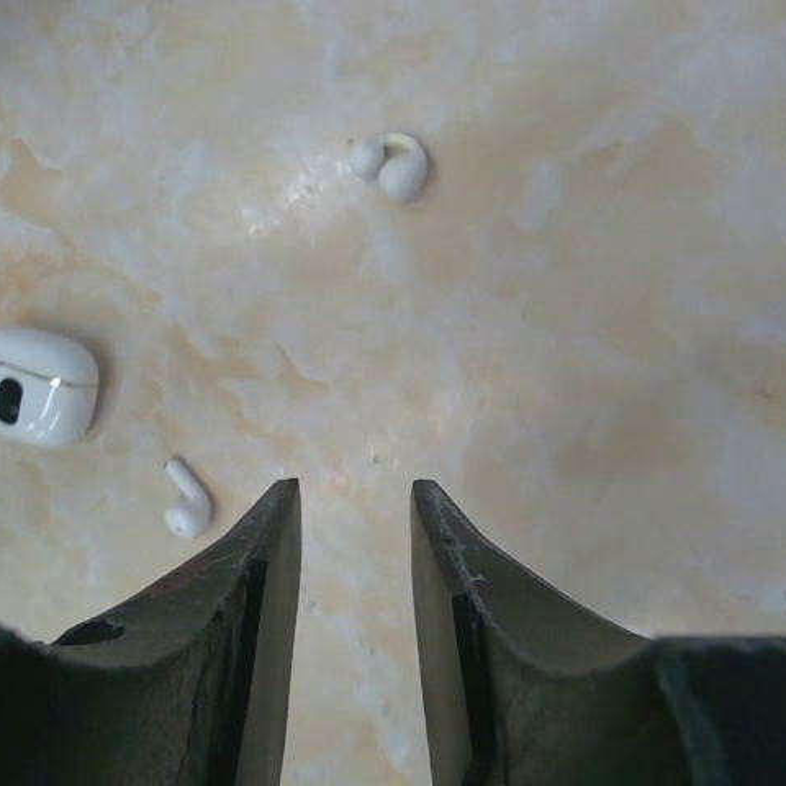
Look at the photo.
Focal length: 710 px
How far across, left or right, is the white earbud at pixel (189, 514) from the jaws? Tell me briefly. About 6.7 centimeters left, I think.
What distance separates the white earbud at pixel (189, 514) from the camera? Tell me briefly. Maybe 27.2 centimeters.
